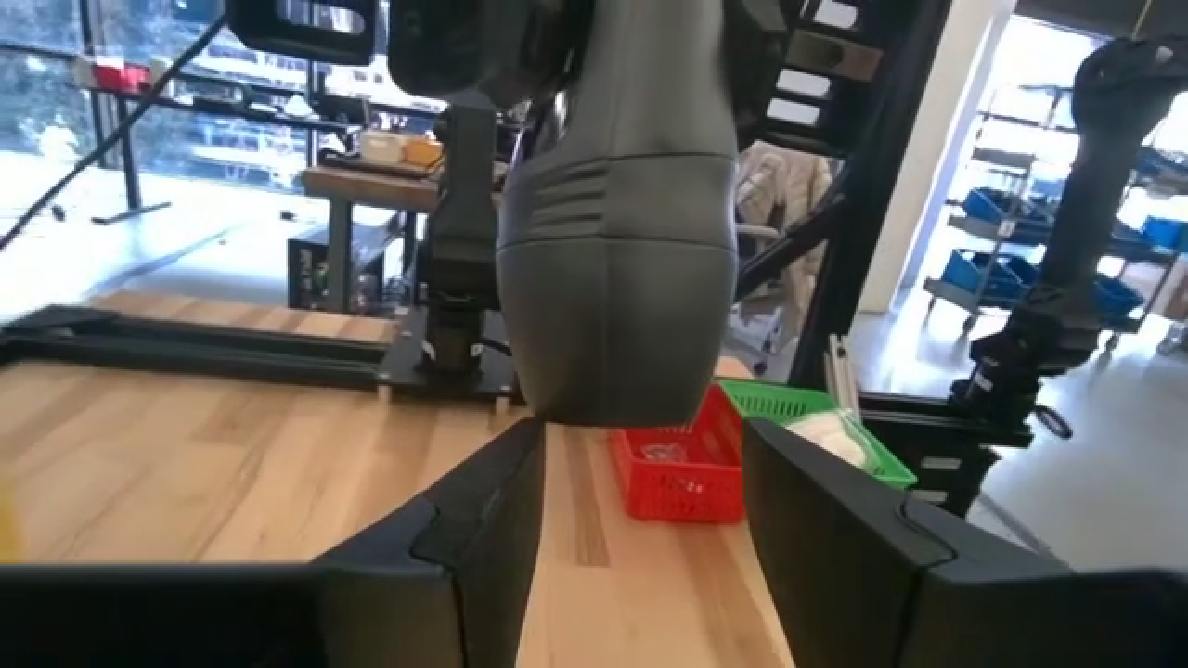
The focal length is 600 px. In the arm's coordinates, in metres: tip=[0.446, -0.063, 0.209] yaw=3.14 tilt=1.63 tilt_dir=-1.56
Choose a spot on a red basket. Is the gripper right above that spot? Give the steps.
Red basket: pixel (682, 490)
Where the gripper would land: (653, 444)
Gap right in the image ≈ 0.076 m
Gap up in the image ≈ 0.284 m (measured in the arm's xy plane; from this camera angle, the point appears below the landing spot)
Image right, in the arm's axes = (cos(yaw), sin(yaw)) = (cos(3.14), sin(3.14)) = (-1.000, 0.002)
Image up, in the arm's axes = (-sin(yaw), cos(yaw)) = (-0.002, -1.000)
Move = gap right × image right + gap up × image up = 0.076 × (-1.000, 0.002) + 0.284 × (-0.002, -1.000) = (-0.077, -0.284) m
Goal = tip + move = (0.446, -0.063) + (-0.077, -0.284) = (0.369, -0.347) m
Distance to move = √((-0.077)² + (-0.284)²) = 0.294 m
Lined up (within 0.02 m)? 0.294 ≥ 0.02, so no
